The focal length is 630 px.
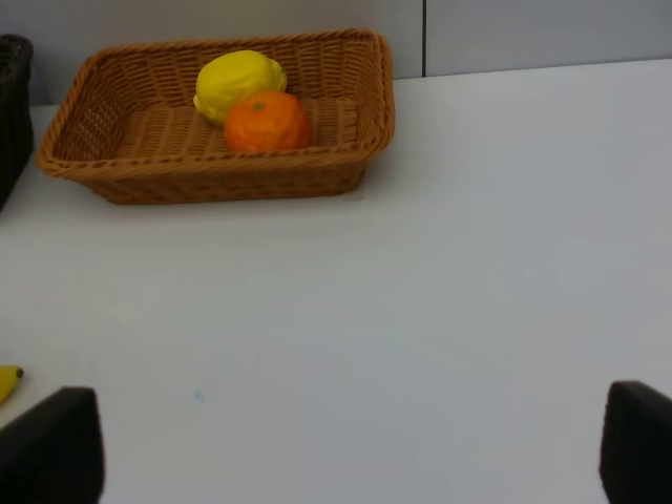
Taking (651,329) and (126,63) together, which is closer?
(651,329)

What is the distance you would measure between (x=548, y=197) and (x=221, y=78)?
30.4 cm

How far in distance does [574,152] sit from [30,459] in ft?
1.818

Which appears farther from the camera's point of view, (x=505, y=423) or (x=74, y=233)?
(x=74, y=233)

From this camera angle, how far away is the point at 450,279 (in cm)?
48.5

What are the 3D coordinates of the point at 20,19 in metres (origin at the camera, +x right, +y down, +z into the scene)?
(-0.311, -0.233, 0.630)

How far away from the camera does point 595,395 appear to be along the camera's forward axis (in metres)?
0.407

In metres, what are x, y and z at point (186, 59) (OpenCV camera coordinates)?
(-0.148, -0.195, 0.634)

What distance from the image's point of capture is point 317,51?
0.626 metres

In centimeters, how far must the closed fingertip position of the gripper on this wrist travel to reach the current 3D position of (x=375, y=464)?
29.0

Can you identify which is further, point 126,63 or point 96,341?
point 126,63

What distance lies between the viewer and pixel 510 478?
377 mm

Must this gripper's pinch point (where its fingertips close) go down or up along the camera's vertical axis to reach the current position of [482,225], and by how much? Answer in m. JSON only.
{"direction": "up", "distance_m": 0.055}

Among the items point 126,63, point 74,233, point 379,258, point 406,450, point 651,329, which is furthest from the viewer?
point 126,63

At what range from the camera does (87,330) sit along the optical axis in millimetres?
489

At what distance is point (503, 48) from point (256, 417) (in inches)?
17.59

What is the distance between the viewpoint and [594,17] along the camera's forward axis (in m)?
0.618

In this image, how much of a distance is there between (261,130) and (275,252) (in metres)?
0.102

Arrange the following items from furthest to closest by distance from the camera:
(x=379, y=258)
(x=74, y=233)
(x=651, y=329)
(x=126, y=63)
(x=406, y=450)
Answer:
1. (x=126, y=63)
2. (x=74, y=233)
3. (x=379, y=258)
4. (x=651, y=329)
5. (x=406, y=450)

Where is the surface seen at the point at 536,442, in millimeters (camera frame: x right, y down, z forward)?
(123, 114, 390)

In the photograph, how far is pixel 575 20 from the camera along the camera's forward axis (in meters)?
0.621

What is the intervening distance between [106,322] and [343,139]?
10.53 inches

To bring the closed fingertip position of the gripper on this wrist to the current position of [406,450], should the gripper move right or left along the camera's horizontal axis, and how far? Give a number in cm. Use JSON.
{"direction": "right", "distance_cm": 4.0}

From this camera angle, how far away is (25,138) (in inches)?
24.45

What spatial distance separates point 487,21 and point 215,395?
17.31 inches

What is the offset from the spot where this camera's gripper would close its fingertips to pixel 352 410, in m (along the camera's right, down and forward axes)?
(0.007, 0.071, 0.299)

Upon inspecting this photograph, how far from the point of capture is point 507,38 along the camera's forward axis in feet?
2.087
